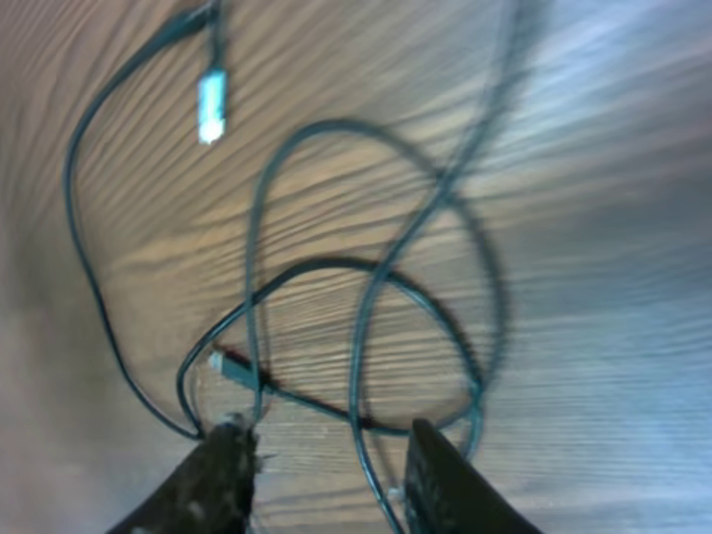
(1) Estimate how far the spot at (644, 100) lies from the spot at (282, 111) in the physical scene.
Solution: 13.3 centimetres
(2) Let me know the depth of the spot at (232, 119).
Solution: 22.1 centimetres
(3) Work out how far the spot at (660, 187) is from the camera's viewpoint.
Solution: 14.8 centimetres
